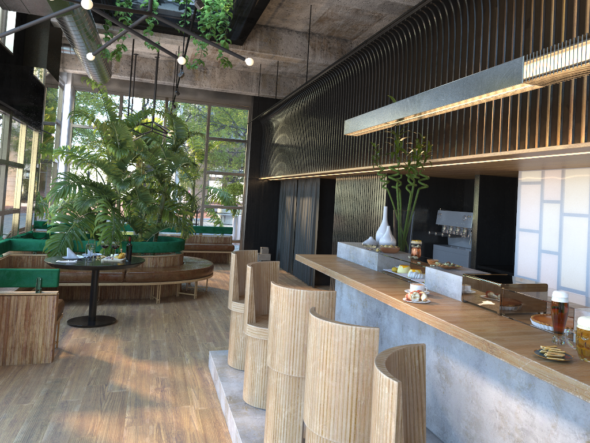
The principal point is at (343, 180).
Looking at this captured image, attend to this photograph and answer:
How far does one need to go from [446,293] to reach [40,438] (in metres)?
2.77

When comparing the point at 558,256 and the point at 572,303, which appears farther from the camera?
the point at 558,256

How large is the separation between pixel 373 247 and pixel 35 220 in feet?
17.9

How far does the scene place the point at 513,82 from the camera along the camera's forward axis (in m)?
2.83

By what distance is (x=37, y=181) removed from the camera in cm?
730

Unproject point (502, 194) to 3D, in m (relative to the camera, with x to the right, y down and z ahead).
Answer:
(1.92, 0.17, 6.19)

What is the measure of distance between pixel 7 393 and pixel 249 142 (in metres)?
8.96

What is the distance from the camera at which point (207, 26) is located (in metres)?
7.26

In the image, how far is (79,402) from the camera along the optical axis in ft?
12.7

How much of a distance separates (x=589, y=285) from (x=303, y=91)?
5.86m

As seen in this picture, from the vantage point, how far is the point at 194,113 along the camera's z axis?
12.1 metres

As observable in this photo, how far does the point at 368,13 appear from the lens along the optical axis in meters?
7.67

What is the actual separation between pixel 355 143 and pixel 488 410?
4.27 m

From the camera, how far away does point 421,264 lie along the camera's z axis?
3.69m

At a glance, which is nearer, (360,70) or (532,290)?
(532,290)

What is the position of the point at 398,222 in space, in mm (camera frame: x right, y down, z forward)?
(501, 384, 4641)

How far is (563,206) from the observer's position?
459 cm

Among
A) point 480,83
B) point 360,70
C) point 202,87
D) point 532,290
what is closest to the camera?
point 532,290

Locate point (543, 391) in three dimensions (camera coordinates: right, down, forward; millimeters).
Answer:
(963, 1016, 2460)

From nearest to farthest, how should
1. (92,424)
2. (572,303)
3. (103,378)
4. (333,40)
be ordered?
(572,303)
(92,424)
(103,378)
(333,40)

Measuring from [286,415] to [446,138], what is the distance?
2.72 m

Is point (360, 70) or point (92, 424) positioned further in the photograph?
point (360, 70)

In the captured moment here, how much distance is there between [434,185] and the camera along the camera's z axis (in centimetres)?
712
